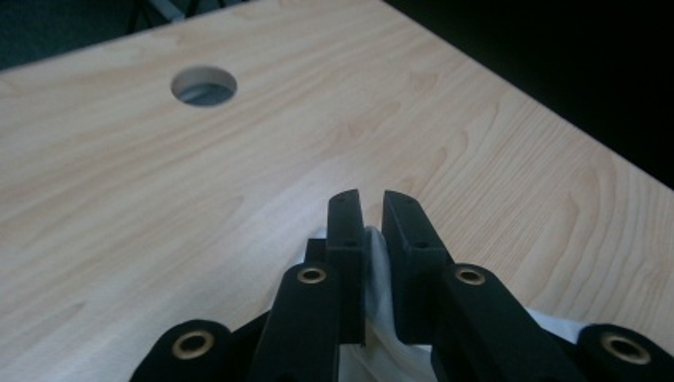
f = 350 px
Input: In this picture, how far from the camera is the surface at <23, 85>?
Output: Approximately 9.5 in.
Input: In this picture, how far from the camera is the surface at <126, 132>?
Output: Approximately 9.2 in.
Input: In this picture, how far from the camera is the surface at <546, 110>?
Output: Approximately 13.3 in.
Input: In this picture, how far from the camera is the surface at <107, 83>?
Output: Approximately 10.0 in.
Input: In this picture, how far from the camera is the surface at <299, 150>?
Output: Approximately 9.9 in.
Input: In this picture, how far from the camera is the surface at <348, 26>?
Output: Approximately 14.1 in.
